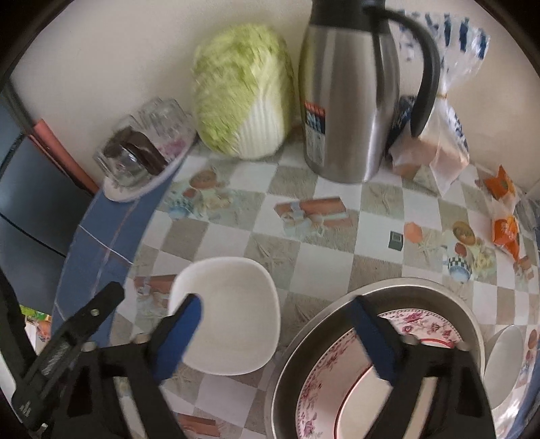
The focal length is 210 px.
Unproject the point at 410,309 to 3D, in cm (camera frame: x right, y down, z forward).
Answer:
(12.2, 6.4, 14.8)

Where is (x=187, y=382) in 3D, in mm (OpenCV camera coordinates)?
(-109, 182, 197)

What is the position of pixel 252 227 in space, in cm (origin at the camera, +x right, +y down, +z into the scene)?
(-2.8, -1.4, 27.3)

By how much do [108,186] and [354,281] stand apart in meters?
0.551

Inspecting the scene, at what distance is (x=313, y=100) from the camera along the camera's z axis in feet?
0.636

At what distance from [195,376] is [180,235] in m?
0.199

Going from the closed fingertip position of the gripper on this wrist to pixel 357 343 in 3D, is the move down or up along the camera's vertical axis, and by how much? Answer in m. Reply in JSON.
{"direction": "down", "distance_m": 0.061}

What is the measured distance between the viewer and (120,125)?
0.349 m

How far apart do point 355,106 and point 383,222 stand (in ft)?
0.495

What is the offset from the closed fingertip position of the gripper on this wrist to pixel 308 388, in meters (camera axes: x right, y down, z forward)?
(0.029, 0.090, 0.010)

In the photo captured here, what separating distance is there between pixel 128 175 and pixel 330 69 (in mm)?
385

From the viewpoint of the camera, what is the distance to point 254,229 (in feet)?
0.890

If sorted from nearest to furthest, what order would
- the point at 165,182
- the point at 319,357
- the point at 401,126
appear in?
the point at 319,357, the point at 401,126, the point at 165,182

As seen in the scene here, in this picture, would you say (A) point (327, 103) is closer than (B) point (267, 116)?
Yes

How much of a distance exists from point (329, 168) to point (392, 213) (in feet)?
0.352

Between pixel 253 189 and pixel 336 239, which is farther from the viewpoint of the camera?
pixel 253 189

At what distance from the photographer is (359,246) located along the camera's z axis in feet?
0.786

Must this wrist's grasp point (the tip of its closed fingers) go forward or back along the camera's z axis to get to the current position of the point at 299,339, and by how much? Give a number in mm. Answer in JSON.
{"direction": "forward", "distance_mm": 25}

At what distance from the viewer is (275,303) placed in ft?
0.549

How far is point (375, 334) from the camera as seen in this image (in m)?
0.075

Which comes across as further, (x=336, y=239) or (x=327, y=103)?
(x=336, y=239)

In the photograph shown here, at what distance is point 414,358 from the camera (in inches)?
2.11

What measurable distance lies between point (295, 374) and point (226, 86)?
29.5cm

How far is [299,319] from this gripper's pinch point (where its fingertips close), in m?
0.107

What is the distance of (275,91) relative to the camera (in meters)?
0.204

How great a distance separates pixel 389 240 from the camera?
236 mm

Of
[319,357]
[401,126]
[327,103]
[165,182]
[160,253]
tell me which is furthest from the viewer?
[165,182]
